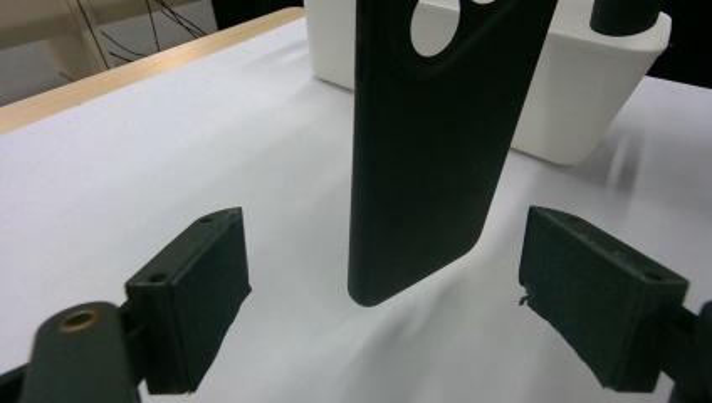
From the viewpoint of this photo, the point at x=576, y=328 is 80 mm away.
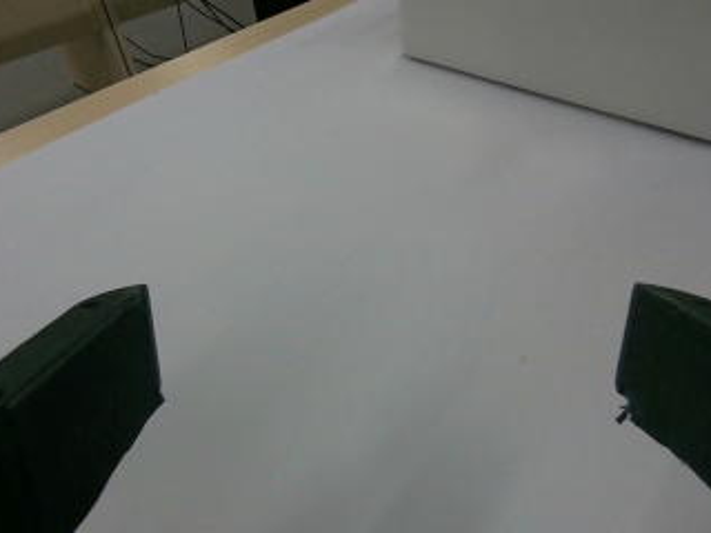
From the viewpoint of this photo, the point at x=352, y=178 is 308 mm away.
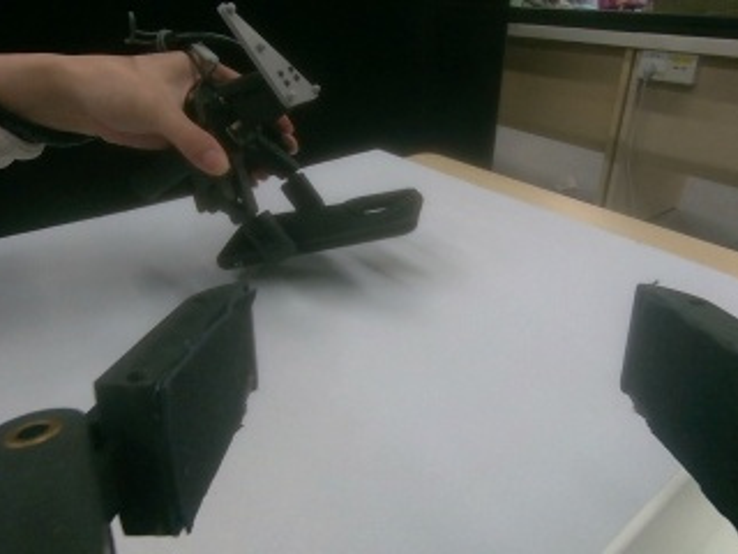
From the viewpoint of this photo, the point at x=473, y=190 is 585 mm away.
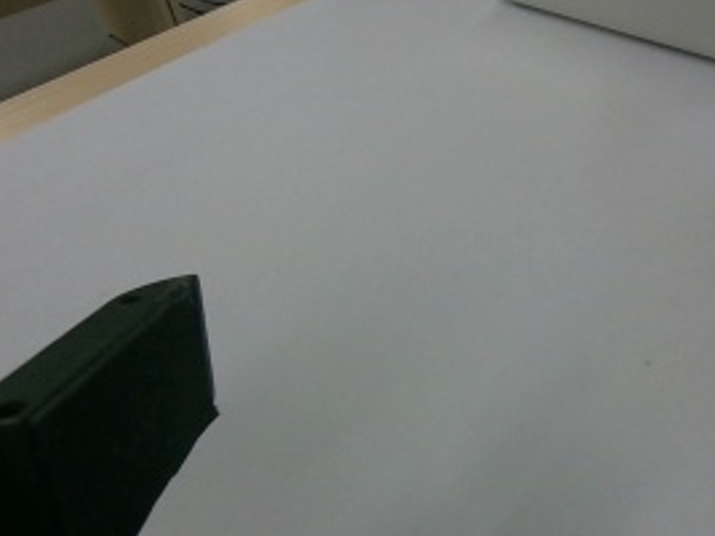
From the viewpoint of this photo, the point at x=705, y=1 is 300 mm away.
